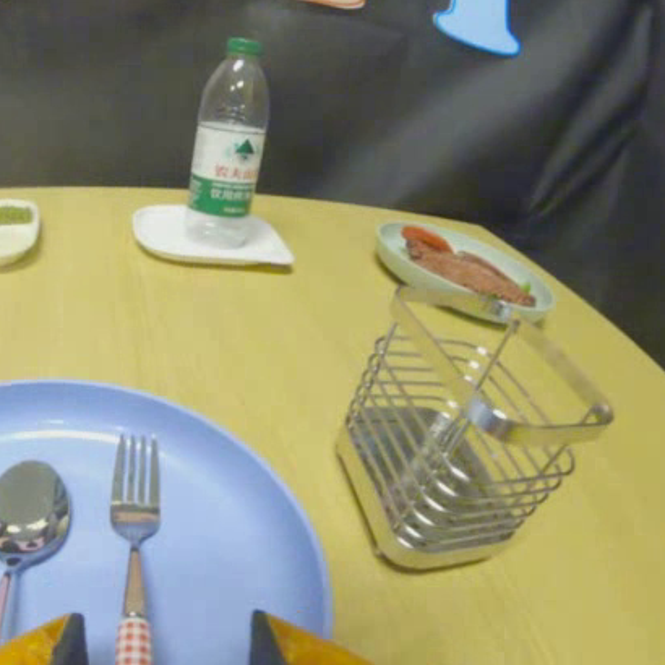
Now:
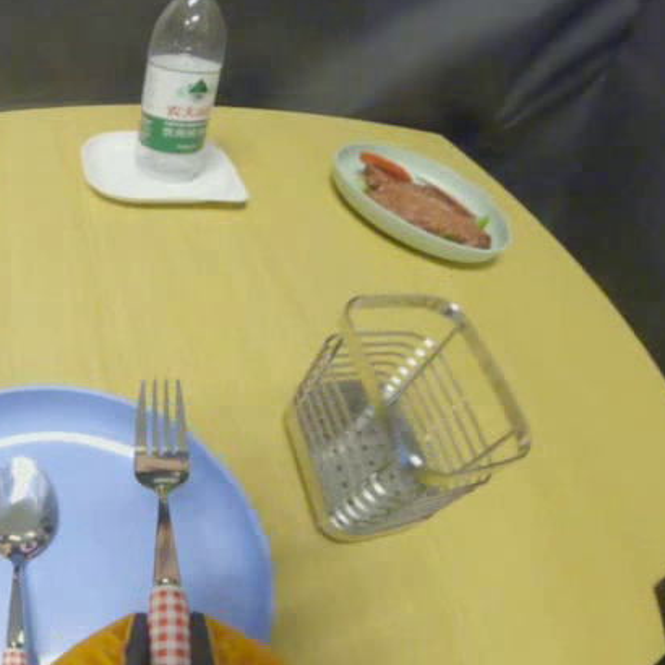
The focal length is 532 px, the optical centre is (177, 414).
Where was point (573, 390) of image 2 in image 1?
[631, 435]
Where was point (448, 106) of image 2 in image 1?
[484, 196]
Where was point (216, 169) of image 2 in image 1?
[263, 239]
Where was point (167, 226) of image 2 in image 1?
[214, 282]
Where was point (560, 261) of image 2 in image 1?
[602, 327]
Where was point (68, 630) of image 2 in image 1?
hidden
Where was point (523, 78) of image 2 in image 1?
[550, 160]
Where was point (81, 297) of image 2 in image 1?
[124, 332]
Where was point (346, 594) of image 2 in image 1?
[413, 621]
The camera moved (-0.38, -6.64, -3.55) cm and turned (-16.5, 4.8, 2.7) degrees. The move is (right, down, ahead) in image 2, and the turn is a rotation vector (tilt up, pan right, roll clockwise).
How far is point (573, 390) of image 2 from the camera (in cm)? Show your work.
In image 1: (631, 435)
Lens distortion: too large to triangulate
Depth by eye ≈ 36.5 cm
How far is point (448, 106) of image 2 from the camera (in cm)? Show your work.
In image 1: (484, 196)
Lens distortion: too large to triangulate
Depth by eye ≈ 63.7 cm
